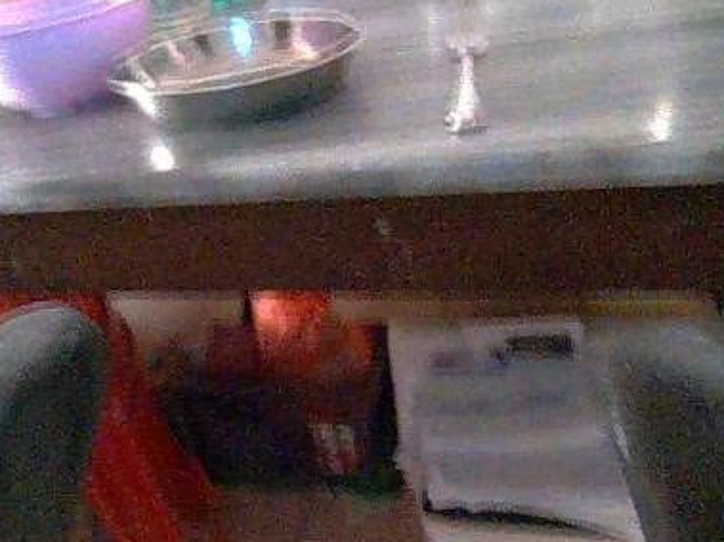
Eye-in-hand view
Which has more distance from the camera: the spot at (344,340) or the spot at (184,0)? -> the spot at (344,340)
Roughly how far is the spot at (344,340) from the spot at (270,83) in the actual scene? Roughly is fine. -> 68cm
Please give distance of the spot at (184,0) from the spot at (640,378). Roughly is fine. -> 71cm
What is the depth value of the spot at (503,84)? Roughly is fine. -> 42cm
